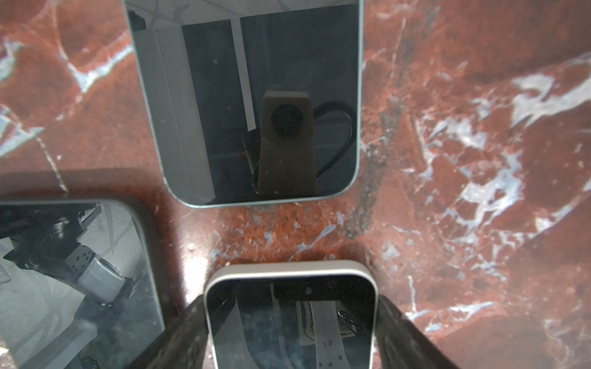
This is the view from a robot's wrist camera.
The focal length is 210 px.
Input: Which object has the greater depth, the surface at (40, 253) or the surface at (519, 299)?
Output: That would be the surface at (519, 299).
Input: What's the camera's distance to the surface at (396, 125)?
Output: Somewhere near 0.080 metres.
Input: the camera and the surface at (148, 236) less than 0.1 metres apart?
Output: Yes.
Input: camera to the surface at (322, 111) distance pls
Output: Around 0.071 metres.
